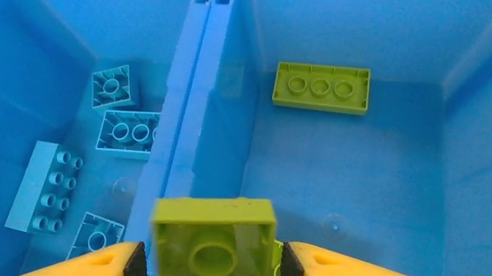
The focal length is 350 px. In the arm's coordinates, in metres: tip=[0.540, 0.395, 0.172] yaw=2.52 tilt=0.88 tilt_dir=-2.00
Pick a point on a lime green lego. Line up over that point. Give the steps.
Lime green lego: pixel (321, 87)
Where the gripper would land: (214, 258)
Error right in the image ≈ 0.048 m
Error up in the image ≈ 0.118 m
Image right, in the arm's axes = (cos(yaw), sin(yaw)) = (cos(2.52), sin(2.52)) = (-0.813, 0.582)
Image up, in the arm's axes = (-sin(yaw), cos(yaw)) = (-0.582, -0.813)
Move = error right · image right + error up · image up = 0.048 · (-0.813, 0.582) + 0.118 · (-0.582, -0.813) = (-0.108, -0.068) m
Target = tip + move = (0.540, 0.395) + (-0.108, -0.068) = (0.432, 0.327) m
Length of the move = √((-0.108)² + (-0.068)²) = 0.128 m
Lined up to begin with (within 0.02 m)? 0.128 ≥ 0.02, so no
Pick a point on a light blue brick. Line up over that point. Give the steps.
Light blue brick: pixel (116, 85)
Where the gripper would land: (214, 258)
Error right in the image ≈ -0.107 m
Error up in the image ≈ 0.136 m
Image right, in the arm's axes = (cos(yaw), sin(yaw)) = (cos(2.52), sin(2.52)) = (-0.813, 0.582)
Image up, in the arm's axes = (-sin(yaw), cos(yaw)) = (-0.582, -0.813)
Move = error right · image right + error up · image up = -0.107 · (-0.813, 0.582) + 0.136 · (-0.582, -0.813) = (0.008, -0.173) m
Target = tip + move = (0.540, 0.395) + (0.008, -0.173) = (0.548, 0.222) m
Length of the move = √(0.008² + (-0.173)²) = 0.173 m
Lined up to begin with (within 0.02 m)? 0.173 ≥ 0.02, so no
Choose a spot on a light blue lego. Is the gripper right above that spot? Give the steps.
Light blue lego: pixel (41, 202)
Where the gripper would land: (214, 258)
Error right in the image ≈ -0.149 m
Error up in the image ≈ 0.043 m
Image right, in the arm's axes = (cos(yaw), sin(yaw)) = (cos(2.52), sin(2.52)) = (-0.813, 0.582)
Image up, in the arm's axes = (-sin(yaw), cos(yaw)) = (-0.582, -0.813)
Move = error right · image right + error up · image up = -0.149 · (-0.813, 0.582) + 0.043 · (-0.582, -0.813) = (0.096, -0.122) m
Target = tip + move = (0.540, 0.395) + (0.096, -0.122) = (0.636, 0.273) m
Length of the move = √(0.096² + (-0.122)²) = 0.155 m
Lined up (within 0.02 m)? 0.155 ≥ 0.02, so no
